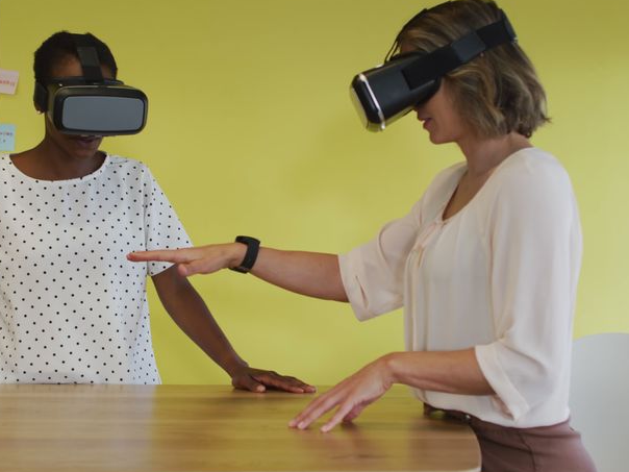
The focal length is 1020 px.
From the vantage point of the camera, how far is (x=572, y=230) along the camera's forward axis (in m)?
1.52

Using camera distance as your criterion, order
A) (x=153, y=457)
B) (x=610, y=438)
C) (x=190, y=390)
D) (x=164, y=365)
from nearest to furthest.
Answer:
(x=153, y=457) < (x=190, y=390) < (x=610, y=438) < (x=164, y=365)

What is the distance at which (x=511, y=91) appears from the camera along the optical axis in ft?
5.23

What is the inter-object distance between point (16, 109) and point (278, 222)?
3.00 feet

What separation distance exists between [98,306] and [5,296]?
0.62ft

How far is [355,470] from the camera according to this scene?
1358 mm

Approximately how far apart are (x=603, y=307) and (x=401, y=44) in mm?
1870

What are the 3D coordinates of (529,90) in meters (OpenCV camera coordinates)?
(0.33, -0.23, 1.60)

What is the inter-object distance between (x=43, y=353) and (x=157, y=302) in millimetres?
1259

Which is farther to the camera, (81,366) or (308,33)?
(308,33)

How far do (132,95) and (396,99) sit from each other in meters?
0.46

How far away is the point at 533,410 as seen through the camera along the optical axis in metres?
1.54

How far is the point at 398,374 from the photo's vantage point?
5.04ft

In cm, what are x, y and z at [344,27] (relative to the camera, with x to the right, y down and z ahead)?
(9, -66, 322)

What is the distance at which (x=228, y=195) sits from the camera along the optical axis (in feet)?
10.6

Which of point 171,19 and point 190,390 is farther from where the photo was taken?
point 171,19

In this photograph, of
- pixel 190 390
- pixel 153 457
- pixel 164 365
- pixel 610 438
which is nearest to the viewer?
pixel 153 457

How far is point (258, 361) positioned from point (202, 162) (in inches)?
25.9

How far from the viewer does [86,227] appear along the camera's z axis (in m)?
2.04

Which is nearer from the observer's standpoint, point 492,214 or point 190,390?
point 492,214

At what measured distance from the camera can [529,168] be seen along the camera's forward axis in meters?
1.51

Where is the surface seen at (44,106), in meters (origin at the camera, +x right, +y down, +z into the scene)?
(-0.53, -0.25, 1.98)

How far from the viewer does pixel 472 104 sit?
1.61m
